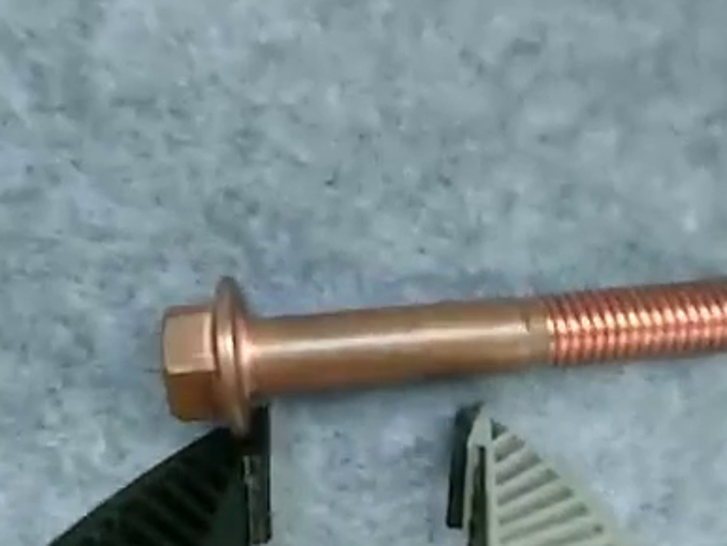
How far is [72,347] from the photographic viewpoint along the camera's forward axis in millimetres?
129

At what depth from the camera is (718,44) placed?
0.12 metres

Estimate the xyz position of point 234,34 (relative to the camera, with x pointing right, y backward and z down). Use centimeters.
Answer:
(-1.8, -11.7, -3.3)

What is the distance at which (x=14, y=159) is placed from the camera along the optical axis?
121 millimetres

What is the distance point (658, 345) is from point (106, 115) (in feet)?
0.28

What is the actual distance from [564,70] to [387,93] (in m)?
0.02

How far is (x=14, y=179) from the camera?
12.2 centimetres

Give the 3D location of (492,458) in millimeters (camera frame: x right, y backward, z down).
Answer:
(17, -112, 24)

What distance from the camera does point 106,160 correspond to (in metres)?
0.12

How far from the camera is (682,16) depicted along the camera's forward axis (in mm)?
118

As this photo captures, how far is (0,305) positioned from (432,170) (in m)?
0.07

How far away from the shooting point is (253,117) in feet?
0.40

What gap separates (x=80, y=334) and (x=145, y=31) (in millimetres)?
46

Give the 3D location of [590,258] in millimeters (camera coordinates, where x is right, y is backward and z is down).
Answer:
(33, -127, -2)

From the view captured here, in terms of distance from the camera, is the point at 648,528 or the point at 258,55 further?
the point at 648,528

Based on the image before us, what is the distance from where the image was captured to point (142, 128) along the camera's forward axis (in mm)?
120

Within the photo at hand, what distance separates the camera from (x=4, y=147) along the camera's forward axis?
0.12 metres

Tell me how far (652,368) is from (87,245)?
87 mm

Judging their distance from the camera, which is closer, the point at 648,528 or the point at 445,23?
the point at 445,23

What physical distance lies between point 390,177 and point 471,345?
0.088ft

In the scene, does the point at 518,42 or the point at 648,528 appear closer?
the point at 518,42
